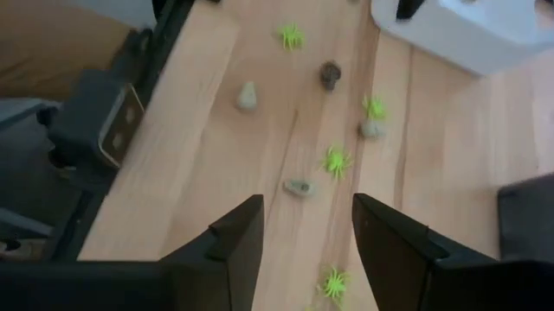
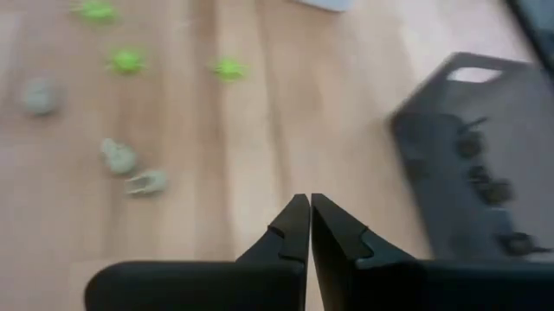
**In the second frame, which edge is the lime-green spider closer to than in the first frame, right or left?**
Left

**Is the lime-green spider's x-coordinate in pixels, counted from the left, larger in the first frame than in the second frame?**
Yes

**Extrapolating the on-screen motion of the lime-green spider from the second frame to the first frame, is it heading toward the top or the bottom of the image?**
The bottom

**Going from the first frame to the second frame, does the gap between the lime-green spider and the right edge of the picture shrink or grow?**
Grow

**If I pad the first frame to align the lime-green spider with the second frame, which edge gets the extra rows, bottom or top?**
Bottom

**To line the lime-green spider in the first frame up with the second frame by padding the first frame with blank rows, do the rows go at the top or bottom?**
Bottom

